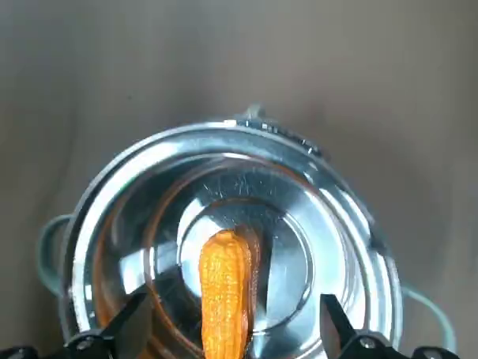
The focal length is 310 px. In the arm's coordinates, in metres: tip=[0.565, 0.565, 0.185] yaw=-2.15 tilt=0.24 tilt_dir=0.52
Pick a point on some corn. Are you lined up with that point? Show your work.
Corn: at (226, 304)
Spot straight below the gripper: (276, 246)
Gap right in the picture ≈ -0.035 m
Gap up in the picture ≈ -0.041 m
Picture right, in the arm's axes = (cos(yaw), sin(yaw)) = (cos(-2.15), sin(-2.15)) = (-0.547, -0.837)
Picture up, in the arm's axes = (-sin(yaw), cos(yaw)) = (0.837, -0.547)
Move = gap right × picture right + gap up × picture up = -0.035 × (-0.547, -0.837) + (-0.041) × (0.837, -0.547) = (-0.015, 0.052) m
Target = tip + move = (0.565, 0.565) + (-0.015, 0.052) = (0.550, 0.617) m
Length of the move = √((-0.015)² + 0.052²) = 0.054 m
Lined up (within 0.02 m)? 0.054 ≥ 0.02, so no
